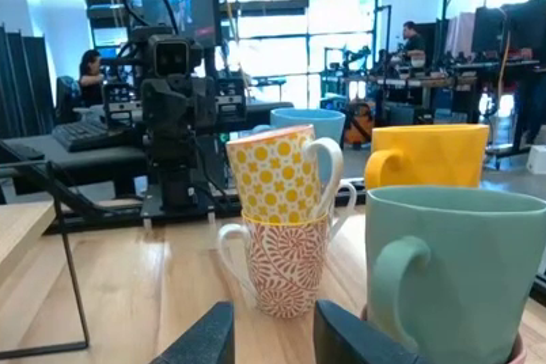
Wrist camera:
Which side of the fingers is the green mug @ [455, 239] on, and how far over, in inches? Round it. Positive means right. 4
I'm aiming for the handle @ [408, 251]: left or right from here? right
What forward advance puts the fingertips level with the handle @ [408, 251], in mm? 106
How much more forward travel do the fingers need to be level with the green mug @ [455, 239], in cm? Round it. 11
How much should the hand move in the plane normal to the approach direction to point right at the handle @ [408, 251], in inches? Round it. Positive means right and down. 3, 1
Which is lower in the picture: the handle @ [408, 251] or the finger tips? the finger tips
